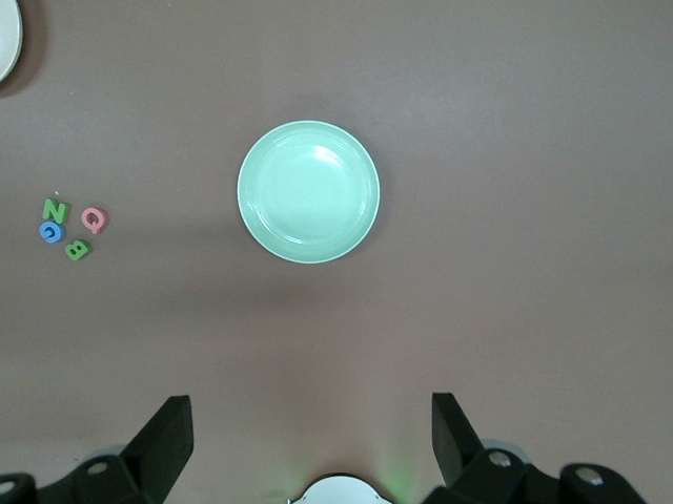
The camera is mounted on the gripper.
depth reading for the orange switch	not in view
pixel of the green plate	(x=308, y=191)
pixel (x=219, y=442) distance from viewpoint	68.6cm
